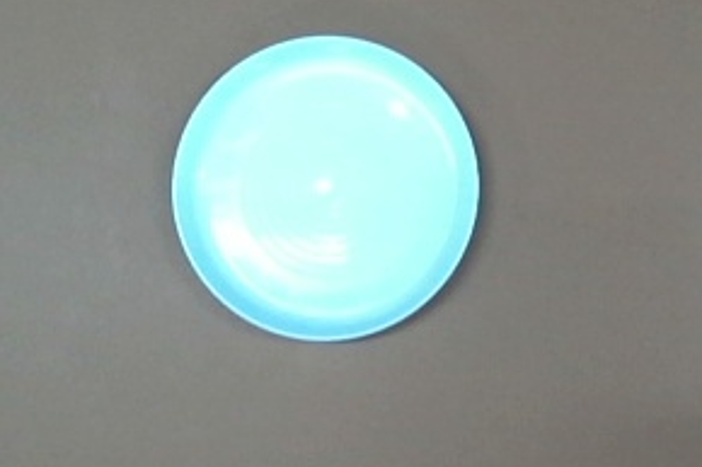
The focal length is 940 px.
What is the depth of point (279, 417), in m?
0.577
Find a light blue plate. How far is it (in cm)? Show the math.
Location: (325, 177)
Edges: (173, 188), (478, 188)
Apparent size = 478 - 173 = 305 px
Real size ≈ 18.5 cm
Distance = focal length × real size / apparent size = 940 × 18.5 / 305 = 57.0 cm
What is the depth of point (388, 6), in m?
0.593
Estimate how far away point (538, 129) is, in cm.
58.9
